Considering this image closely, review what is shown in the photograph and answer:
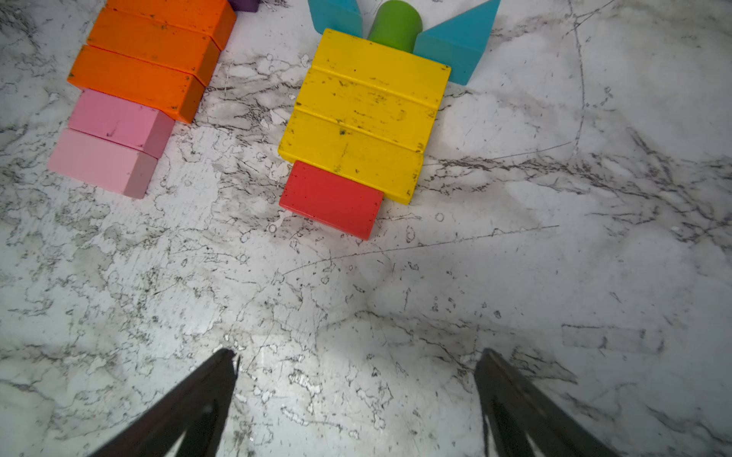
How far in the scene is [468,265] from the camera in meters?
0.165

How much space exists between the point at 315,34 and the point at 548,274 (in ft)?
0.748

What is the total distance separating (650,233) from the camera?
0.162 m

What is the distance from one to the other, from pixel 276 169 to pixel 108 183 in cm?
11.0

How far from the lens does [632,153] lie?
170 mm

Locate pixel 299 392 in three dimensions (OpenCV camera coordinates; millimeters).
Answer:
(-36, 99, 159)

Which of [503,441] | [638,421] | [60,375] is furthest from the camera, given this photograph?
[60,375]

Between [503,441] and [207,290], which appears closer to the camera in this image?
[503,441]

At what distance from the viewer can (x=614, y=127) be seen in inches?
6.84

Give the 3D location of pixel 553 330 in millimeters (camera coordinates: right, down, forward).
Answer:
(120, 62, 157)

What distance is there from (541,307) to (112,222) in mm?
295

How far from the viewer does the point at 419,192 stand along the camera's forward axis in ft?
0.572

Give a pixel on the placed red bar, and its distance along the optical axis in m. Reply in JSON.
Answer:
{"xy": [331, 200], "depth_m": 0.161}

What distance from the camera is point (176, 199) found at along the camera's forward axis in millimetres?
182

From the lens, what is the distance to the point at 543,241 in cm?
16.5

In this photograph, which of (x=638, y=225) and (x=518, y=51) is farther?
(x=518, y=51)

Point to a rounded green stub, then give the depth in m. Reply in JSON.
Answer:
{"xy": [395, 23], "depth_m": 0.175}

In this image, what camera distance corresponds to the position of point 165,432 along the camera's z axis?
0.064 metres

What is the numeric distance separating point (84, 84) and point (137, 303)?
0.151 meters
